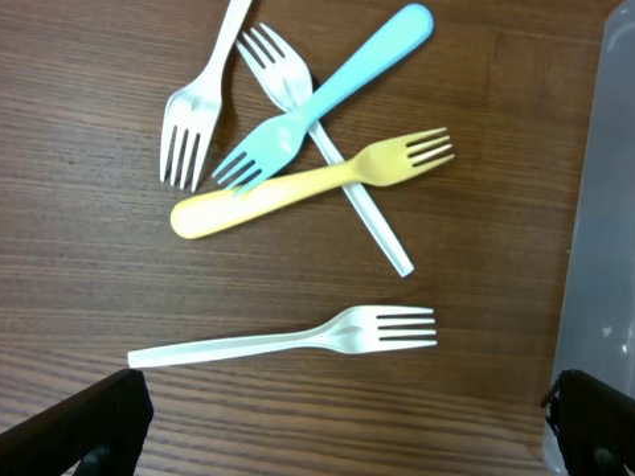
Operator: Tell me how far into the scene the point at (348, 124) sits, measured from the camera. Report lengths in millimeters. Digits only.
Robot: 248
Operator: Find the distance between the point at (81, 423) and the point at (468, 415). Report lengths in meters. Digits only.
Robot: 0.222
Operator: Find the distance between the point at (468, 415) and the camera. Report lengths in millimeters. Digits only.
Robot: 242
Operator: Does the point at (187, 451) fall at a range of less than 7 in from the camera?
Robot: No.
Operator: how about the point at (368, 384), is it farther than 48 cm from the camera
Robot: No.
